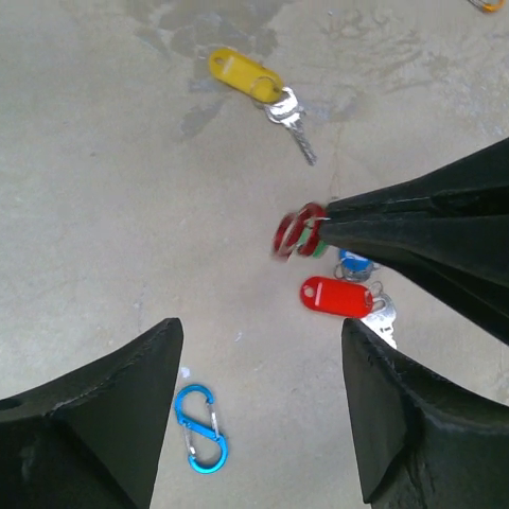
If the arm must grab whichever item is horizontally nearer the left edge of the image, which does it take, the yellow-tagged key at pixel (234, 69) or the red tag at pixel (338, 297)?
The yellow-tagged key.

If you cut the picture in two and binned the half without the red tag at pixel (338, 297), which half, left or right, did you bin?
Left.

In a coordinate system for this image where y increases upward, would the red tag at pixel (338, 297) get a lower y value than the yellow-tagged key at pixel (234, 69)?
Yes.

